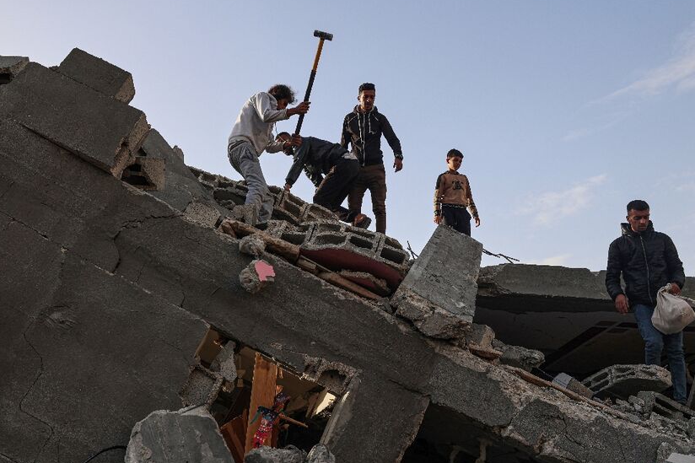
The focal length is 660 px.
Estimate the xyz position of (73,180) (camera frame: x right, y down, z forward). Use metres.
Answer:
(-2.09, -0.39, 5.02)

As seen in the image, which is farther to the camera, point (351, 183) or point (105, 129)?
point (351, 183)

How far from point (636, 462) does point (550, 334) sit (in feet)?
11.4

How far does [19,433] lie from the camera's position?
4.38 meters

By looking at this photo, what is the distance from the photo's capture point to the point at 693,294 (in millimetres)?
7556

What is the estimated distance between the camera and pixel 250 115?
690 centimetres

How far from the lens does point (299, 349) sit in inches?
191

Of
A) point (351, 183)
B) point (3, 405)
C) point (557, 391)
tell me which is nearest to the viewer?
point (3, 405)

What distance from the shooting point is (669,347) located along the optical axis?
6426 mm

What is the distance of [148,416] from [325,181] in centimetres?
478

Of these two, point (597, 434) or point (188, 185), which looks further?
point (188, 185)

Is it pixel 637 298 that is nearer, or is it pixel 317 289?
pixel 317 289

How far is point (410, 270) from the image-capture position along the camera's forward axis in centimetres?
548

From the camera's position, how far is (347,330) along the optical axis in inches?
195

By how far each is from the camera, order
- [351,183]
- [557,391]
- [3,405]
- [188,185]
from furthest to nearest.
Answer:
[351,183] → [188,185] → [557,391] → [3,405]

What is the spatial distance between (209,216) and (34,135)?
57.6 inches

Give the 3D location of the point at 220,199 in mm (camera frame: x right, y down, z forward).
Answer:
(-1405, -355, 7276)

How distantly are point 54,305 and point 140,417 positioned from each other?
102 cm

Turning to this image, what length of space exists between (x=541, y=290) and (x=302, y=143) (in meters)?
3.38

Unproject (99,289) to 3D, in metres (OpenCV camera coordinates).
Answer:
(-1.79, 0.42, 4.75)

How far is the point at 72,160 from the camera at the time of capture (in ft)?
16.6

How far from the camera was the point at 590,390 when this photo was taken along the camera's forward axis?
22.2 ft

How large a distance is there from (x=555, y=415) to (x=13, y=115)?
15.7ft
